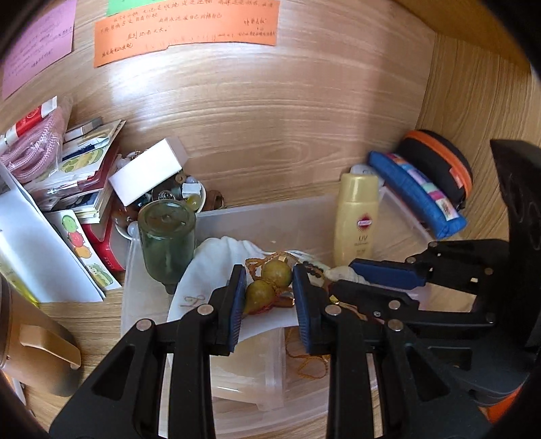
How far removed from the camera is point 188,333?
0.062 m

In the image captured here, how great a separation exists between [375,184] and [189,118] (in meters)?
0.212

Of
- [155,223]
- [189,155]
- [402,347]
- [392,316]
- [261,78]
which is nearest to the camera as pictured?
[402,347]

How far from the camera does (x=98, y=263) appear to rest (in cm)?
14.6

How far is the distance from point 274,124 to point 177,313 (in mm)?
240

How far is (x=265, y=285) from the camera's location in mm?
111

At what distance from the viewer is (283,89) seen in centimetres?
22.3

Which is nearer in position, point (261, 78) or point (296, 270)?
point (296, 270)

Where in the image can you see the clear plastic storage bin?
(271, 216)

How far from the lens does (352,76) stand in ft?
0.755

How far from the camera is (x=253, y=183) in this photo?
0.985 feet

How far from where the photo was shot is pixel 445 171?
0.235m

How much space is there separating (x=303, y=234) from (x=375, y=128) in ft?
0.806

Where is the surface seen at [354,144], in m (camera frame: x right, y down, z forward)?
(0.142, -0.127, 0.317)

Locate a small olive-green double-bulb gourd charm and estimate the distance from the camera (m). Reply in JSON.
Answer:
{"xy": [267, 285], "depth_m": 0.111}

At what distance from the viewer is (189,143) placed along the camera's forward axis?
0.229m

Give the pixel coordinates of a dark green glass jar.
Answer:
(167, 240)

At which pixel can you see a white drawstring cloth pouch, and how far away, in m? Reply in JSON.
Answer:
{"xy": [216, 267], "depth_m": 0.153}

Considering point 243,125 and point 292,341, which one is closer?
point 292,341

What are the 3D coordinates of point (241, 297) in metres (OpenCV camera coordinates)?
(-0.014, 0.039, 0.097)

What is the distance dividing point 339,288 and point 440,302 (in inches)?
7.59
